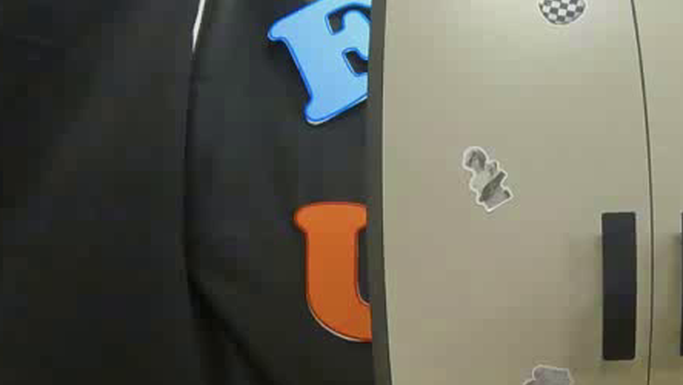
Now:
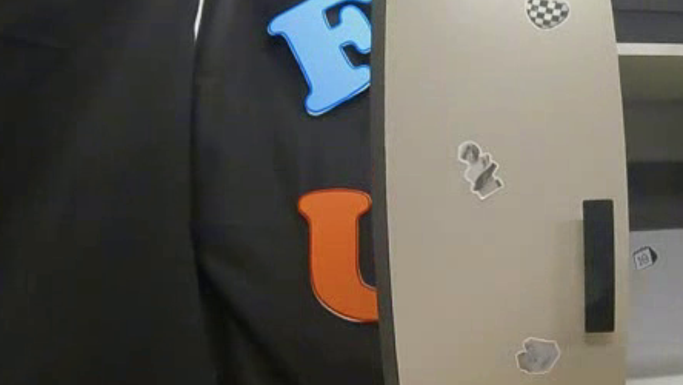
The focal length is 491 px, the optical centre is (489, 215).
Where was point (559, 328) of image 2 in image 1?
[571, 354]
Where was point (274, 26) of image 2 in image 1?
[275, 32]
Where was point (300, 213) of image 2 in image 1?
[297, 226]
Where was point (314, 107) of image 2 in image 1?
[314, 116]
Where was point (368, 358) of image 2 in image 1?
[362, 379]
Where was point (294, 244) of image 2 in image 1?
[290, 258]
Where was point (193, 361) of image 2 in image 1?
[183, 376]
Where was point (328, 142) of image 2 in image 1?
[327, 152]
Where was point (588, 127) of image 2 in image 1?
[606, 131]
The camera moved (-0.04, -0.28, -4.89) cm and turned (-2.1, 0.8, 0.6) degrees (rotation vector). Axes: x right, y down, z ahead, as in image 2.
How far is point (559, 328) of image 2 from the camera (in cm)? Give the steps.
In image 1: (571, 354)
Lens distortion: too large to triangulate
Depth: about 48.9 cm
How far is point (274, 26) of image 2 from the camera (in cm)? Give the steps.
In image 1: (275, 32)
Lens distortion: too large to triangulate
Depth: about 95.0 cm
